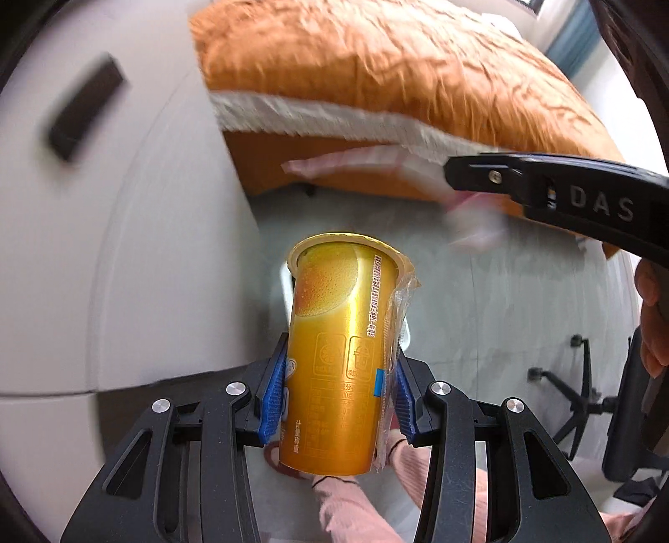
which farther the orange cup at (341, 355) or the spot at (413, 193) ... The spot at (413, 193)
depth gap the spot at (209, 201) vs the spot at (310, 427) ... 224 mm
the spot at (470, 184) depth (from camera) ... 106 mm
